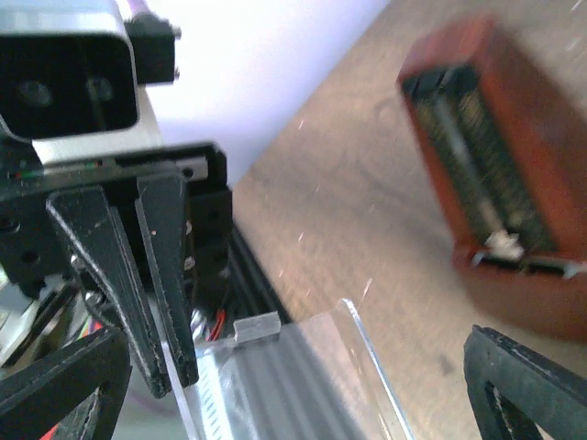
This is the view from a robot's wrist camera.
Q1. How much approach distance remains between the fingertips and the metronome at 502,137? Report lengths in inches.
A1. 3.3

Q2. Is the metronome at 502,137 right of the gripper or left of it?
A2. right

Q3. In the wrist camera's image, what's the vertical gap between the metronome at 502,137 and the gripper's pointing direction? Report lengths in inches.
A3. 1.5 up

